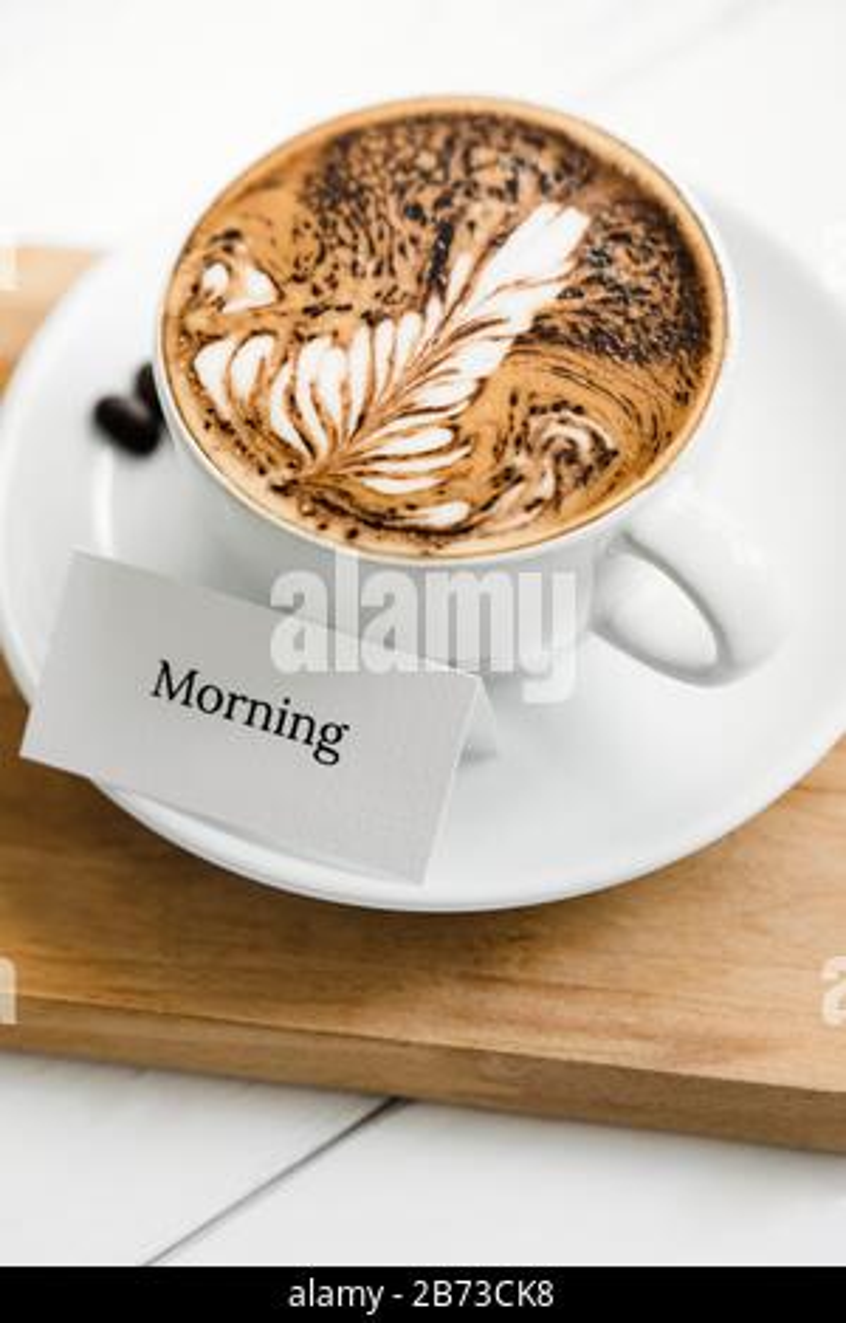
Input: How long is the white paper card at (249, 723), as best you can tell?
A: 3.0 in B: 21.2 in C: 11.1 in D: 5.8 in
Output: A
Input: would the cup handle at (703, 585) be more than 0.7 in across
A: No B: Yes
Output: B
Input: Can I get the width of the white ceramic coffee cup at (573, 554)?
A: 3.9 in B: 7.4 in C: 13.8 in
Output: A
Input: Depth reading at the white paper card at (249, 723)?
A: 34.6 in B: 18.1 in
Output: B
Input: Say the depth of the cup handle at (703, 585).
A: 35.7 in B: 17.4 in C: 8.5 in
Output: B
